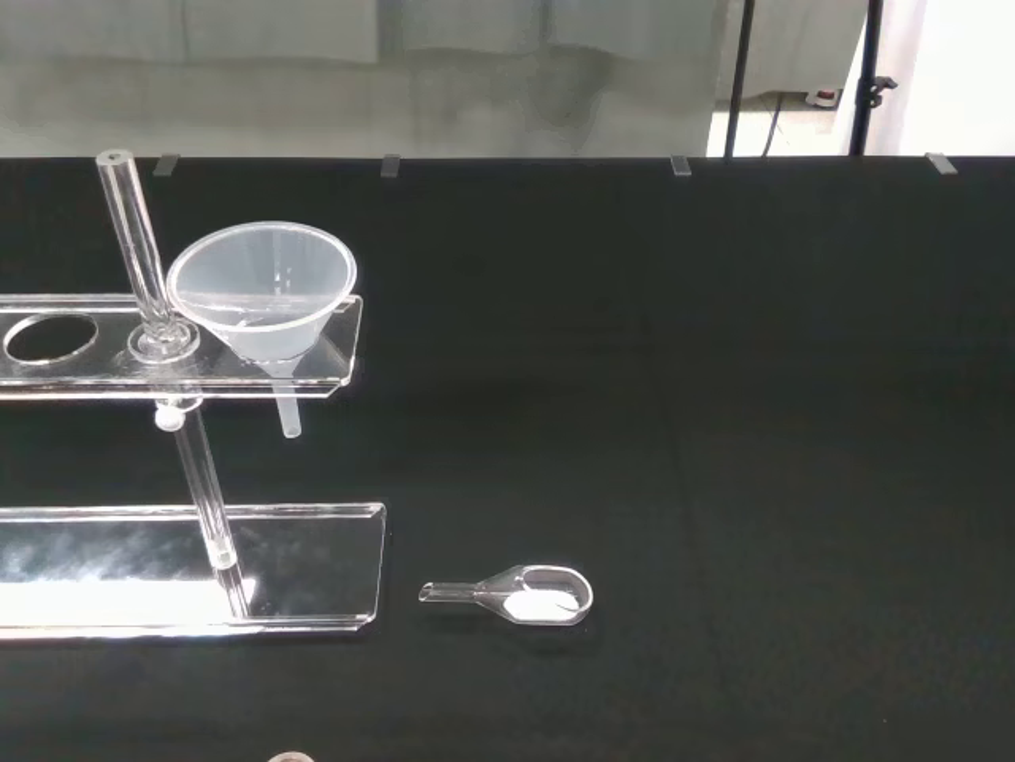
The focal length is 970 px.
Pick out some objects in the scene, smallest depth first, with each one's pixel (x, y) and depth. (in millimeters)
- clear acrylic rack: [284, 326], 465 mm
- clear plastic funnel: [267, 291], 527 mm
- clear plastic scoop: [520, 594], 601 mm
- black metal stand: [869, 89], 1314 mm

